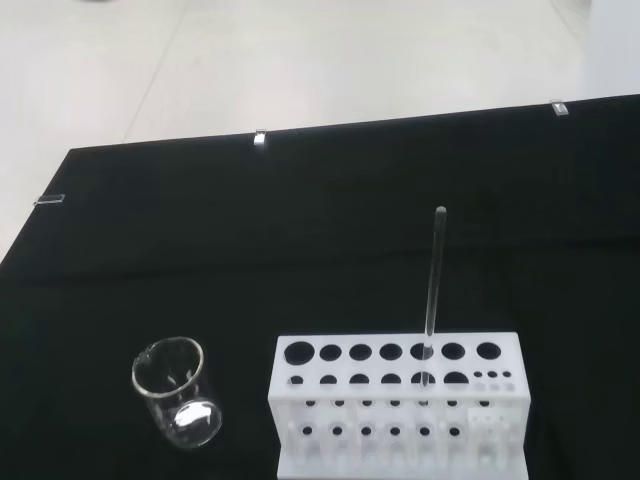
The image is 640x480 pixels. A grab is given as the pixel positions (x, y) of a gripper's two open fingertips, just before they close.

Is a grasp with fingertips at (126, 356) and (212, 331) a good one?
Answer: No

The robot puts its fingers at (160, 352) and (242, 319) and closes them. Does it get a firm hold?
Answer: No

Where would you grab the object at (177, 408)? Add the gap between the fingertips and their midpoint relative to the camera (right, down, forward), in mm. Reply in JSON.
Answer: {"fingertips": [[131, 405], [218, 361]], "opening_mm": 90, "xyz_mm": [-143, 138, 597]}

